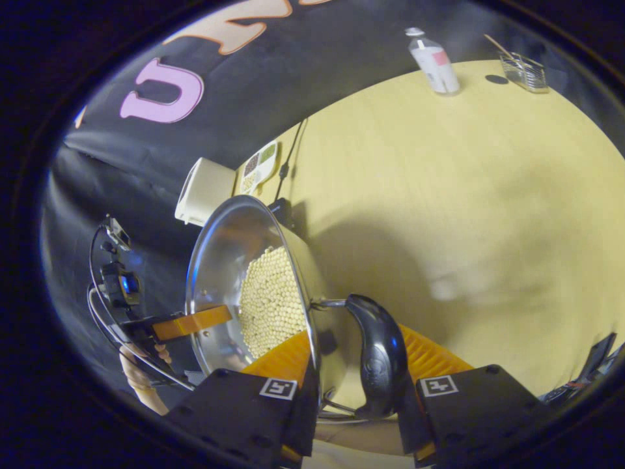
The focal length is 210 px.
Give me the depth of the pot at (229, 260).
283 mm
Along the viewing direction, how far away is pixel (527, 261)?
85 mm
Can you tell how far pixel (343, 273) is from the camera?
189 mm
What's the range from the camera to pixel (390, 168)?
182 mm
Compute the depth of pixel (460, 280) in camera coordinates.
118 mm
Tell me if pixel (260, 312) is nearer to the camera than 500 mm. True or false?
True
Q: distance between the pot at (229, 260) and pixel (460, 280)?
279 mm
